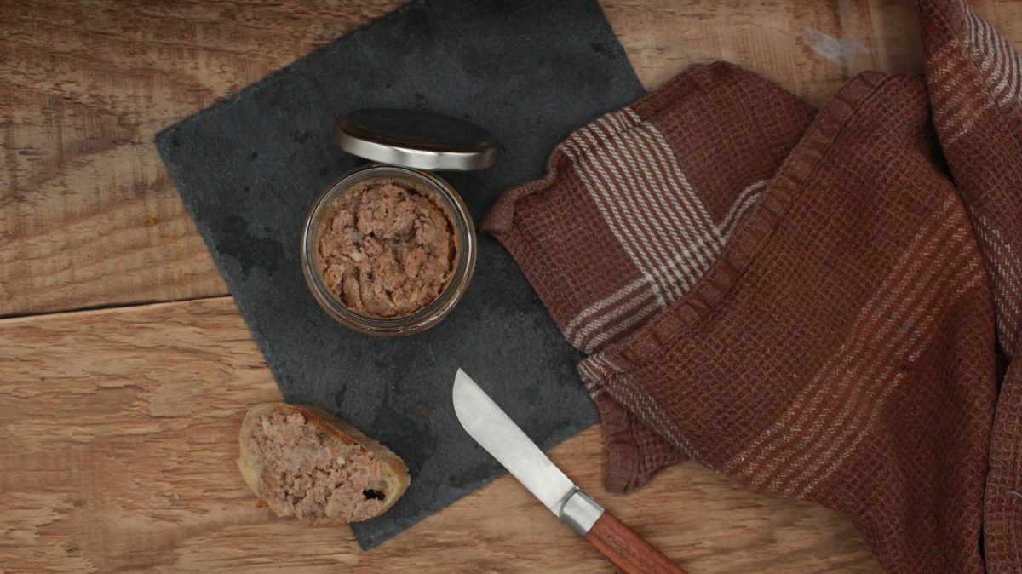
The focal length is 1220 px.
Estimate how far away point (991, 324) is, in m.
0.55
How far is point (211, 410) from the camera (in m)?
0.57
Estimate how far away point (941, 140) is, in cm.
55.8
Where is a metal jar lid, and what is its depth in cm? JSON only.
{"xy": [415, 140], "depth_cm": 53.5}
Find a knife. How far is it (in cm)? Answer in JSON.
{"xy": [553, 483], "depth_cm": 55.4}
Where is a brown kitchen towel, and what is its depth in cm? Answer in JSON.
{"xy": [649, 228], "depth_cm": 56.8}
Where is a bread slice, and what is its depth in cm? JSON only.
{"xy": [316, 466], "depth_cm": 54.2}
